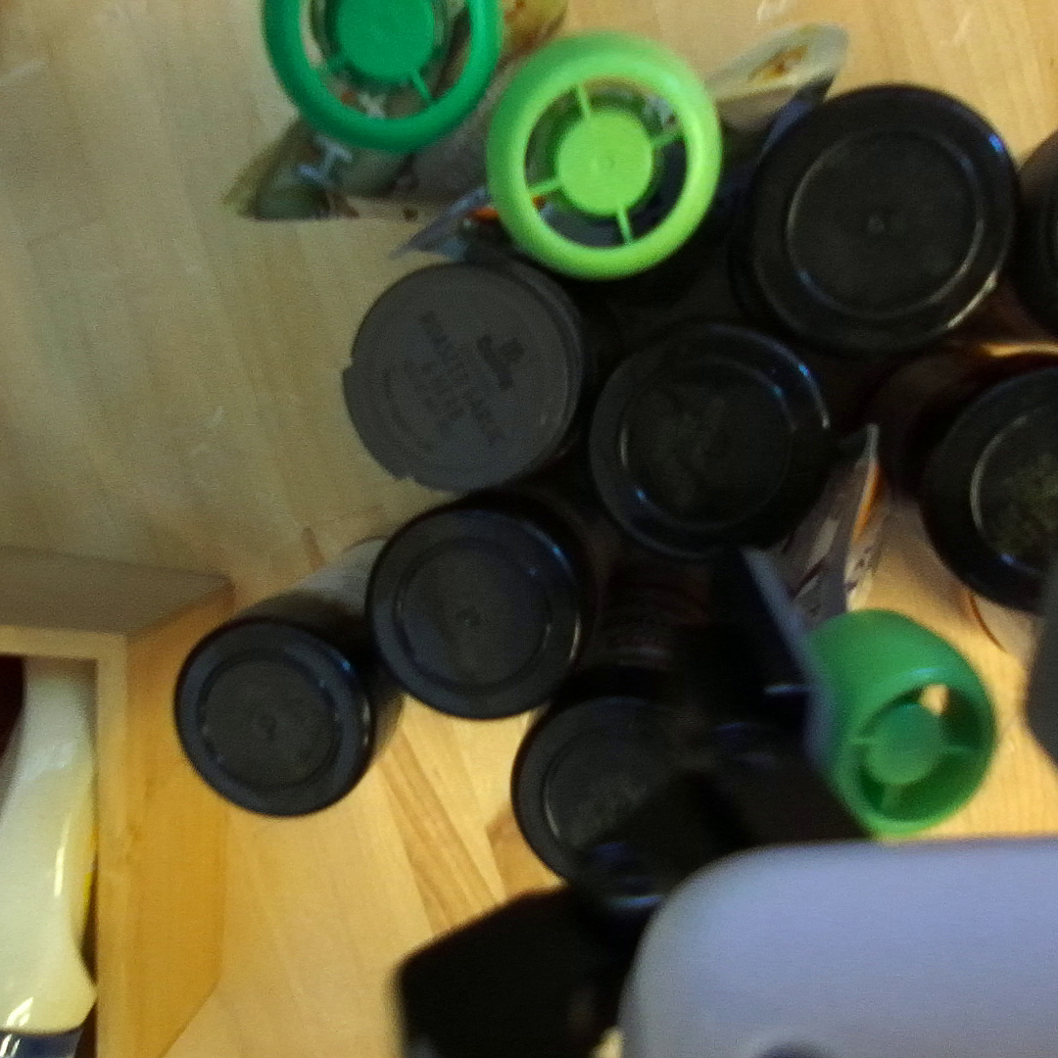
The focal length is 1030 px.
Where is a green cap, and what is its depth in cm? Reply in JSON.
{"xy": [910, 729], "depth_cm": 14.7}
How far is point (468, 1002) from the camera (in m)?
0.095
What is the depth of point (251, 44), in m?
0.288
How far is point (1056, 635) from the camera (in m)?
0.152
